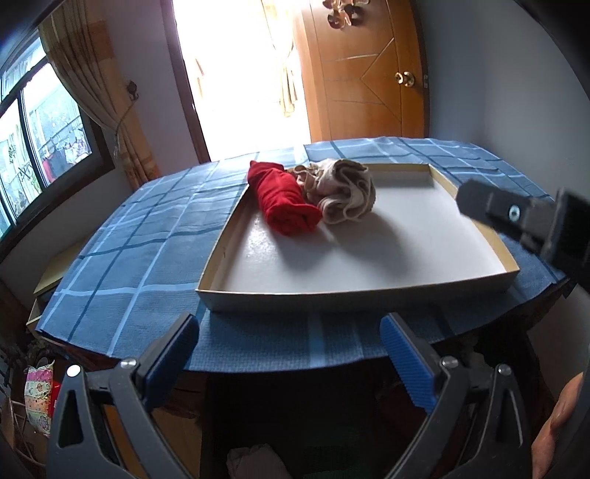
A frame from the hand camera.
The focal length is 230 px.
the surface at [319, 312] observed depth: 17.6 centimeters.
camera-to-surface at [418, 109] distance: 63.5 centimeters.
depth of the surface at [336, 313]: 17.4 centimeters.
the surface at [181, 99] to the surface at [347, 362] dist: 134.2 centimeters.
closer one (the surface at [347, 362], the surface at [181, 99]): The surface at [347, 362].
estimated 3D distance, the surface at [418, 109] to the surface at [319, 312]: 89.1 centimeters.
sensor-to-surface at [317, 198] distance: 27.3 centimeters.
